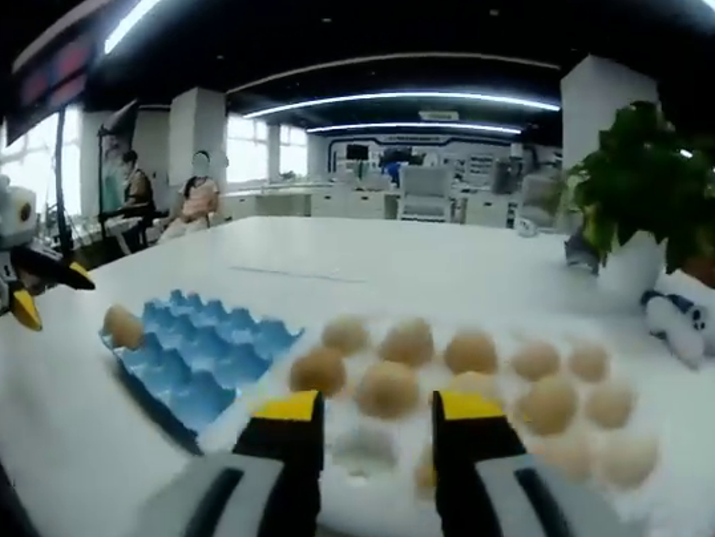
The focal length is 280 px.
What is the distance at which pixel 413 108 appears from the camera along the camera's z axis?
510.2cm

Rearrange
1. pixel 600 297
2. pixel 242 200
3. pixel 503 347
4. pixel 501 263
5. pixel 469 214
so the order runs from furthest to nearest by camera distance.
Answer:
pixel 242 200 → pixel 469 214 → pixel 501 263 → pixel 600 297 → pixel 503 347

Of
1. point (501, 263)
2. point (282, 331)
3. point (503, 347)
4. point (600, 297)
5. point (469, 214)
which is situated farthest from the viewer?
point (469, 214)

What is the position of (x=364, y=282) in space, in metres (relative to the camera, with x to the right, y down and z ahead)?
(0.011, 0.022, 0.432)

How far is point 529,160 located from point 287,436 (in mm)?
6829

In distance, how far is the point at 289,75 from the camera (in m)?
3.403

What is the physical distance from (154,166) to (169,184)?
0.532 metres

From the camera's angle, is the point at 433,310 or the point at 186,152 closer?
the point at 433,310

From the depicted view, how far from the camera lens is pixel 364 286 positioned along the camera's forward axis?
0.414 meters

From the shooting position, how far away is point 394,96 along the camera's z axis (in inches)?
161.07

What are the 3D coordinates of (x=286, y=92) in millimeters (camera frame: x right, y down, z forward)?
(-1330, -3120, 4151)

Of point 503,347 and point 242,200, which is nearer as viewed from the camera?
point 503,347

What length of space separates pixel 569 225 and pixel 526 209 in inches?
18.40

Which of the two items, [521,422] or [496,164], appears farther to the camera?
[496,164]

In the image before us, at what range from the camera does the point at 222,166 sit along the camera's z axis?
3976 mm

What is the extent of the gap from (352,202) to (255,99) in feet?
11.923

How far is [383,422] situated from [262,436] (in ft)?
0.313

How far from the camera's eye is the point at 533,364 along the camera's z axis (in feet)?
0.506

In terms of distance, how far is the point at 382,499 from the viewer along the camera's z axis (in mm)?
96

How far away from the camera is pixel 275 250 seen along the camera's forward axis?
0.621 m

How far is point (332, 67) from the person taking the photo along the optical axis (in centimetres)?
323.5

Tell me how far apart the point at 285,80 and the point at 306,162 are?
2384mm

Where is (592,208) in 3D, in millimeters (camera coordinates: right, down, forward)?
(347, -89, 300)
